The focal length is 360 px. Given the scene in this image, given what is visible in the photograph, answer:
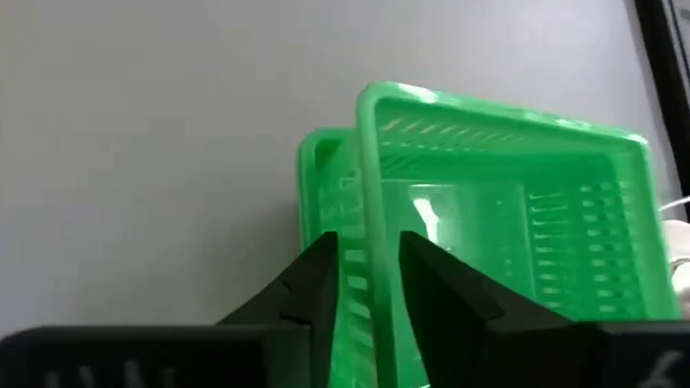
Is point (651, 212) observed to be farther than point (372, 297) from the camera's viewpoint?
Yes

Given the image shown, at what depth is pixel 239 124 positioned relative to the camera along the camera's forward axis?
0.578 feet

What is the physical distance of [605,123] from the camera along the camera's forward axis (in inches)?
10.72

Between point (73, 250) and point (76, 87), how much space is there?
7.0cm

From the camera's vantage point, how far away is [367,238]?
8.9 cm

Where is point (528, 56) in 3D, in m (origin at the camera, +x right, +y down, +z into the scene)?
(0.132, -0.099, 0.257)

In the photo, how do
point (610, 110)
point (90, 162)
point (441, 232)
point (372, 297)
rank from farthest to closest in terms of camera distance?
1. point (610, 110)
2. point (441, 232)
3. point (90, 162)
4. point (372, 297)

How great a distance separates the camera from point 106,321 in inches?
5.61

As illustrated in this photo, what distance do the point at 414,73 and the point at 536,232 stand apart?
0.377 ft

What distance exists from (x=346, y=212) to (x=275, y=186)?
8.0cm

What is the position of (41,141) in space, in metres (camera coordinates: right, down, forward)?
(-0.125, -0.022, 0.147)

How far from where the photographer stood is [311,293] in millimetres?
69

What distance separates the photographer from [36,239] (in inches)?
5.50

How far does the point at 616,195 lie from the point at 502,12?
162 millimetres

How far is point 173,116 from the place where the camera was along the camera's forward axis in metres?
0.166

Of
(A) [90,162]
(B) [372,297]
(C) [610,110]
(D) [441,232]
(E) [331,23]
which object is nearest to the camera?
(B) [372,297]

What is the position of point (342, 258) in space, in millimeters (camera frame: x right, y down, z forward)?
(-1, 18, 105)

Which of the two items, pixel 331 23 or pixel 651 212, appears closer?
pixel 651 212

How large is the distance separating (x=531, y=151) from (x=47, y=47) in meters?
0.214

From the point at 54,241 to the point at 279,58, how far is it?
0.427 feet

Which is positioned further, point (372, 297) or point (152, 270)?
point (152, 270)

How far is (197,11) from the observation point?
0.180 meters

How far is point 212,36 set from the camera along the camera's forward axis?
0.180m
